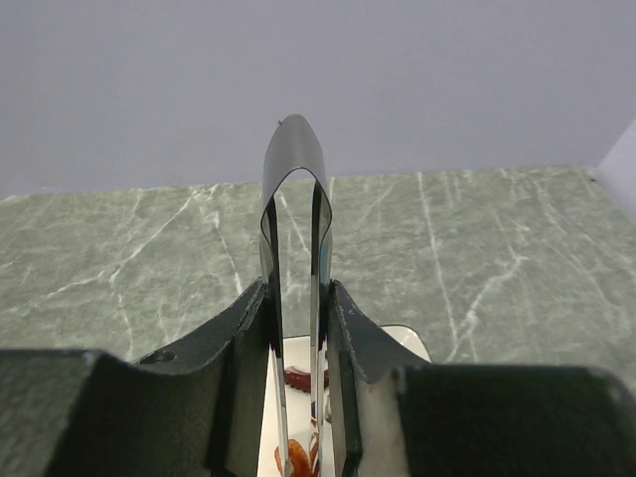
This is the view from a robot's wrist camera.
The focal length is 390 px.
Pixel (237, 195) is how far from pixel (536, 147) in mm? Answer in JSON.
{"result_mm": 519}
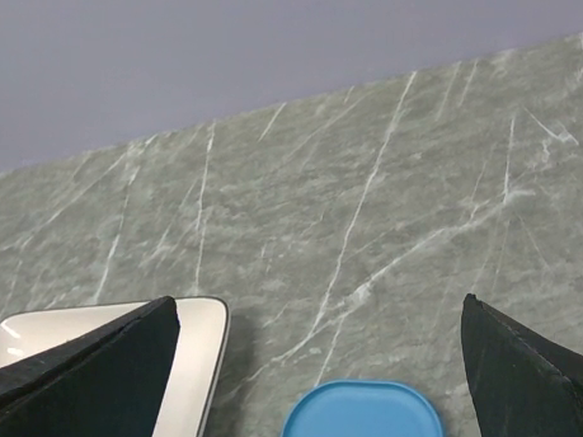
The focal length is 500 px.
Pixel (141, 416) is how far from pixel (227, 383) in mm? Answer in JSON.
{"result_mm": 249}
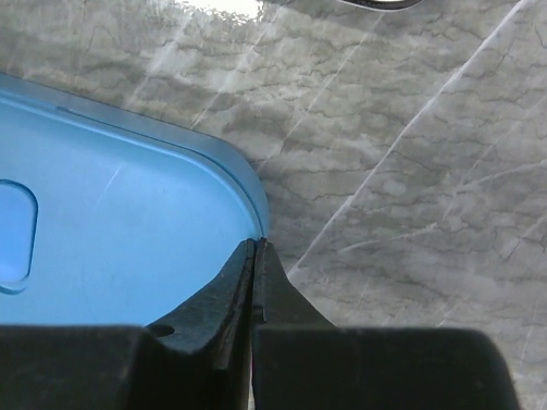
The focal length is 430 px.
Pixel (433, 347) is how far from pixel (373, 28) in mm? Answer in JSON.
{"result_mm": 168}
